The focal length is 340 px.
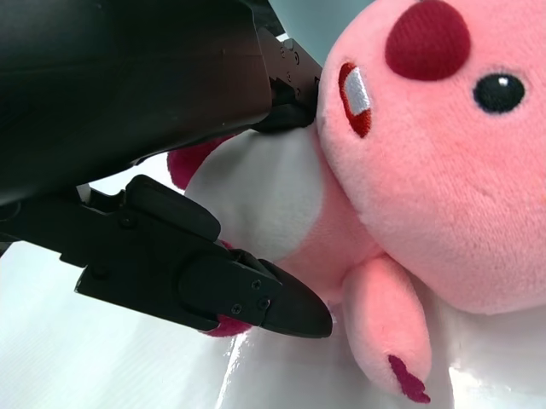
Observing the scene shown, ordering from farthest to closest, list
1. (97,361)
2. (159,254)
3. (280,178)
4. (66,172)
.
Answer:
(97,361) > (280,178) > (159,254) > (66,172)

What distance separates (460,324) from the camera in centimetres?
12.7

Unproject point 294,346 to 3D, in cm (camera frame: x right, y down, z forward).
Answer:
(0.8, 6.4, 15.2)

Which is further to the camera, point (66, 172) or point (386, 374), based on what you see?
point (386, 374)

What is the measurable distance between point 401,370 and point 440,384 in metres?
0.032

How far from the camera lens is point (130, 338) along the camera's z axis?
20.2cm

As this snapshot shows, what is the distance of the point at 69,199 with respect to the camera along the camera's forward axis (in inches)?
2.86

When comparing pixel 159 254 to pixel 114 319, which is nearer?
pixel 159 254

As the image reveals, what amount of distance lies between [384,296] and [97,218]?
8.7 centimetres

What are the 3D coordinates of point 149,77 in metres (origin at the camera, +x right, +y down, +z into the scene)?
(-0.024, -0.024, 0.063)

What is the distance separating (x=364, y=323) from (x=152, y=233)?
0.230 feet

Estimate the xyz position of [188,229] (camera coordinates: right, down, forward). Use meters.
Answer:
(-0.023, 0.007, 0.089)

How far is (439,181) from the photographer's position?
86mm

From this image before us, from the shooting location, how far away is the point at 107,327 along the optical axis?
0.218 m

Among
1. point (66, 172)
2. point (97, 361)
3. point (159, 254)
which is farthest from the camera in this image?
point (97, 361)

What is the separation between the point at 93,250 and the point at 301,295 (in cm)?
5.9

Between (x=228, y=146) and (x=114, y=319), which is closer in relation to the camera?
(x=228, y=146)

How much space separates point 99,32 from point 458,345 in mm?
143

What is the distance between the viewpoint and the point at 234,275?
92 millimetres

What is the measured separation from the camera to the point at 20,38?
0.049 metres

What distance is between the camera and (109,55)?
0.189ft

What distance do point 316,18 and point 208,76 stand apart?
0.641 feet

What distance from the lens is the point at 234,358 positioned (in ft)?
0.530
